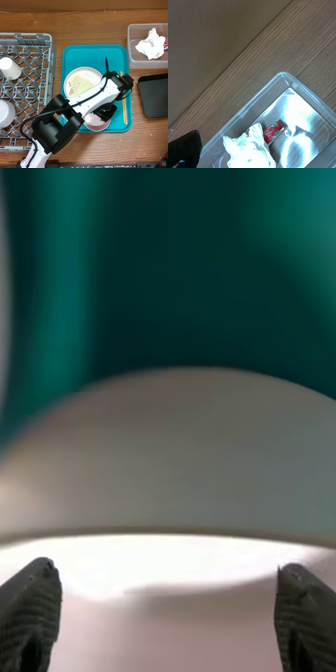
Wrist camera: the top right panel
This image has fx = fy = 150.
Q1. Do we move right or left to line up with the tub near (312, 101)?
A1. That's right.

Q2. How far is it, along the gripper's heading, from the fingertips to the tub near (312, 101)?
A2. Something like 23.8 centimetres.

